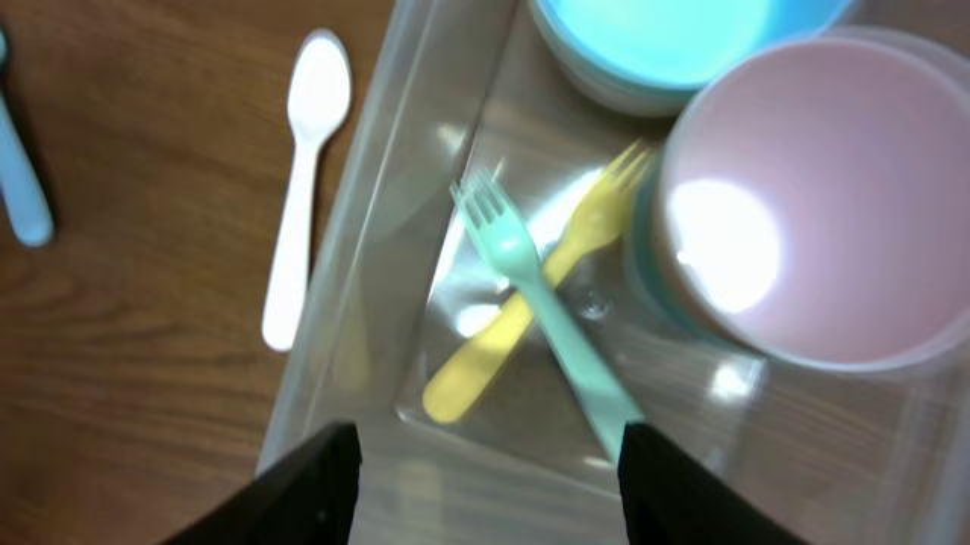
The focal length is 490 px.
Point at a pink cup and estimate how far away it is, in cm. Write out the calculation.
Position in the image: (813, 188)
Edges: (813, 40), (813, 365)
Size in the image = 365 - 40 = 325 px
Real size ≈ 7.2 cm
Depth = focal length · real size / size in the image = 490 · 7.2 / 325 = 10.9 cm
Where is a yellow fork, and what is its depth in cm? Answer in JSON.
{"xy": [463, 377], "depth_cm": 23.3}
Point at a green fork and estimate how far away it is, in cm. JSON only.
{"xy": [487, 209], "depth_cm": 23.7}
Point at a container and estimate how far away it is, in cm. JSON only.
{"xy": [840, 448], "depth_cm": 21.5}
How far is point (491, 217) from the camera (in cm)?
23.3
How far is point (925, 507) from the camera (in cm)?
20.9
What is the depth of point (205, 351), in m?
0.261
